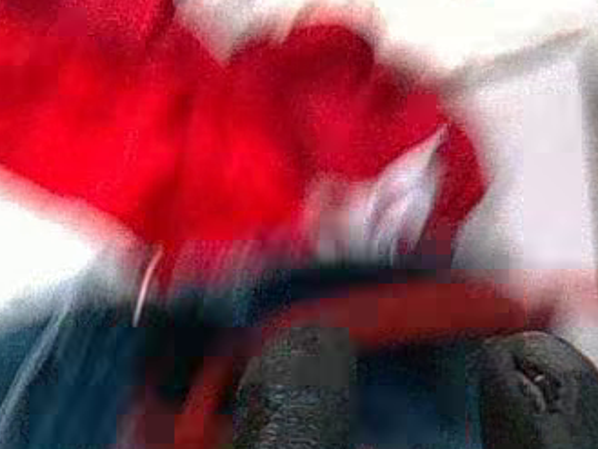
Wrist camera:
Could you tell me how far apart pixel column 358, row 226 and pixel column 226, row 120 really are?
Approx. 8.6 cm.
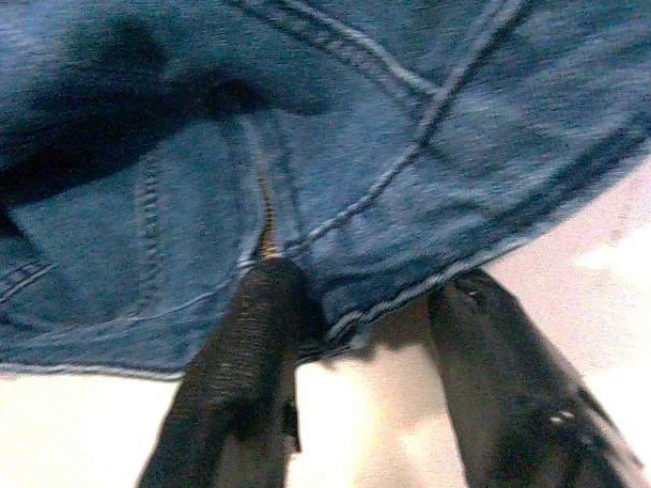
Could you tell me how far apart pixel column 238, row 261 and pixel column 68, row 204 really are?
Approx. 5.6 cm.
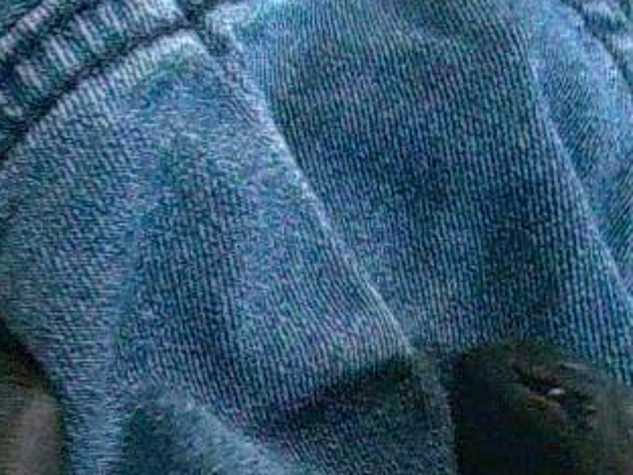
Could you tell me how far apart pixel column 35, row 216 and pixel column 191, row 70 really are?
Approx. 2.3 cm.
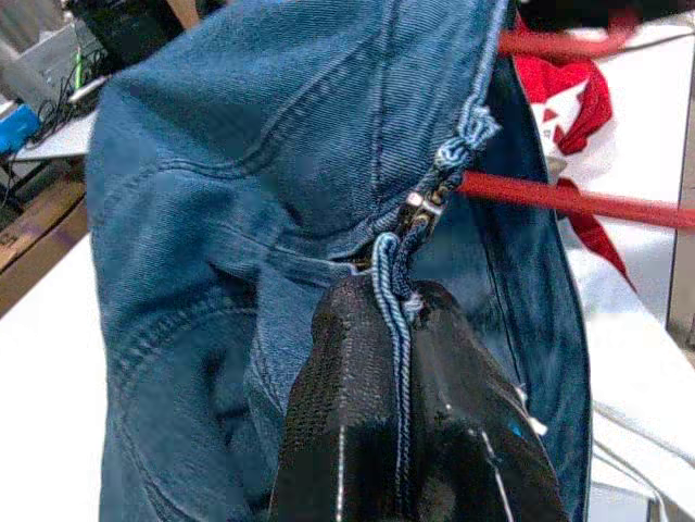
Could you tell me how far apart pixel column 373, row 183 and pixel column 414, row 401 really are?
Approx. 5.9 cm.
